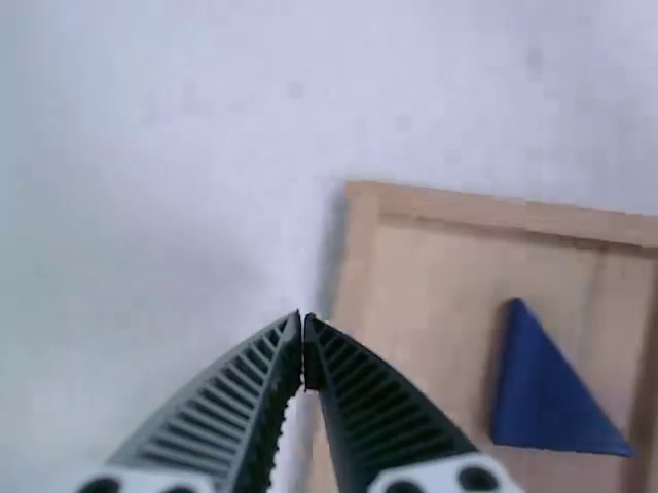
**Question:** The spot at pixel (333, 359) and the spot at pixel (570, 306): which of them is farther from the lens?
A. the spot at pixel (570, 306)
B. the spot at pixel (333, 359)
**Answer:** A. the spot at pixel (570, 306)

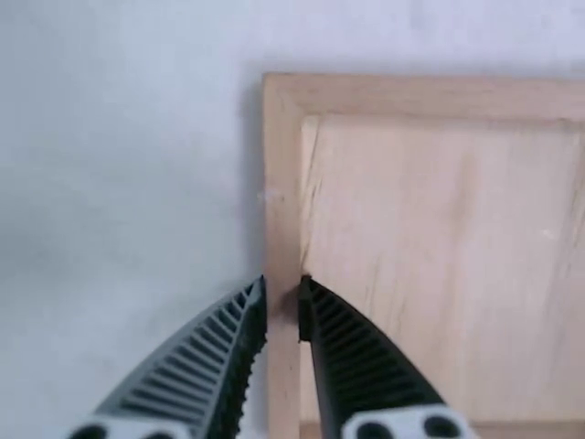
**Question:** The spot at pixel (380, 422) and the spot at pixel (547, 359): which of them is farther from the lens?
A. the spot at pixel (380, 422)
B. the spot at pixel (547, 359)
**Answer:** B. the spot at pixel (547, 359)

